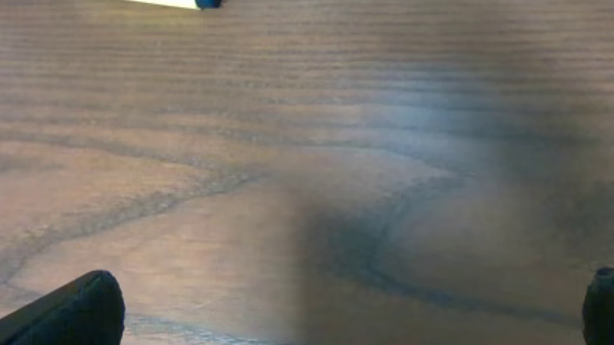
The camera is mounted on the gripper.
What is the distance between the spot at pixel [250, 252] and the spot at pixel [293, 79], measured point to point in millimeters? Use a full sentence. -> The distance separating the spot at pixel [250, 252] and the spot at pixel [293, 79] is roughly 79 mm.
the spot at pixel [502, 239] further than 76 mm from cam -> Yes
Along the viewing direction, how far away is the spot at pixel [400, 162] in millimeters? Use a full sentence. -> The camera is separated from the spot at pixel [400, 162] by 193 mm.
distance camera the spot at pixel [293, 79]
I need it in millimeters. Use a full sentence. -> The spot at pixel [293, 79] is at a depth of 214 mm.
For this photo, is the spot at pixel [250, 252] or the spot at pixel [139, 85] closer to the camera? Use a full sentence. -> From the camera's viewpoint, the closer of the spot at pixel [250, 252] and the spot at pixel [139, 85] is the spot at pixel [250, 252].
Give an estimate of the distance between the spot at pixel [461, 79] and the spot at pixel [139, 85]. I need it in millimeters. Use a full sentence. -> The estimated distance from the spot at pixel [139, 85] to the spot at pixel [461, 79] is 147 mm.
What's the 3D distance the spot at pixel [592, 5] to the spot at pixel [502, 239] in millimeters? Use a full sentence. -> distance from the spot at pixel [592, 5] to the spot at pixel [502, 239] is roughly 125 mm
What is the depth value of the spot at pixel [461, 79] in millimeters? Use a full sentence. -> From where the picture was taken, the spot at pixel [461, 79] is about 203 mm away.
